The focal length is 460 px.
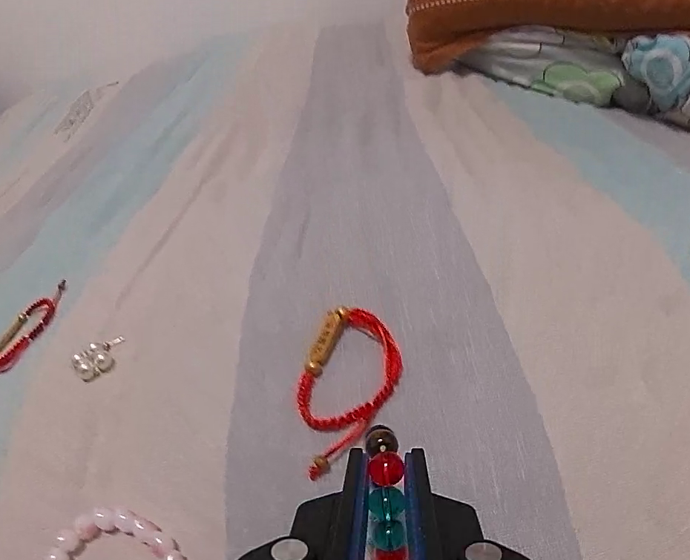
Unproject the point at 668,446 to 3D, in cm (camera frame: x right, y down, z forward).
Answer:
(15.5, 7.5, 16.8)

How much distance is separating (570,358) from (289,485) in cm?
15.6

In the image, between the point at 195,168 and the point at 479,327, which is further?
the point at 195,168

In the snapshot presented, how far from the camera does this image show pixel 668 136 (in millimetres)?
499

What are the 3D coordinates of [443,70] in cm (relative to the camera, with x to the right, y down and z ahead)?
(16.0, -37.2, 72.8)

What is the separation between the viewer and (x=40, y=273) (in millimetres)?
362

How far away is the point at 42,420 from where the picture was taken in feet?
0.731

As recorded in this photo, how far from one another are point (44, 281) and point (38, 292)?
1.6 centimetres

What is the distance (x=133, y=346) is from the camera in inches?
10.32

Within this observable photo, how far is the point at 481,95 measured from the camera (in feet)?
2.056

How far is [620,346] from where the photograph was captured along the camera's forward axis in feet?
0.722

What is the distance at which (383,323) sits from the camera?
0.254 m

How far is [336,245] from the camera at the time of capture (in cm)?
32.1

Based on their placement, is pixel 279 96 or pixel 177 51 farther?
pixel 177 51

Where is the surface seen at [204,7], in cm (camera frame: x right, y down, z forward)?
(-36.1, -69.4, 96.4)

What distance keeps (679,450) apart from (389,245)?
0.223 m

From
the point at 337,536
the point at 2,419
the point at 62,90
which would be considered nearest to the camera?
the point at 337,536

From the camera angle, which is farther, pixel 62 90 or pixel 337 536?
pixel 62 90

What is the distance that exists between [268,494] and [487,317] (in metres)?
0.152

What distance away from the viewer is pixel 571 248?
11.64 inches

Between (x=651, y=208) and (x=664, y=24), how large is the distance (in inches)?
15.05

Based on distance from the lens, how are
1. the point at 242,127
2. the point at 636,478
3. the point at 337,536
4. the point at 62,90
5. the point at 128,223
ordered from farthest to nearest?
the point at 62,90
the point at 242,127
the point at 128,223
the point at 636,478
the point at 337,536

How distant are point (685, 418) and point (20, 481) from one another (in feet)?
1.190
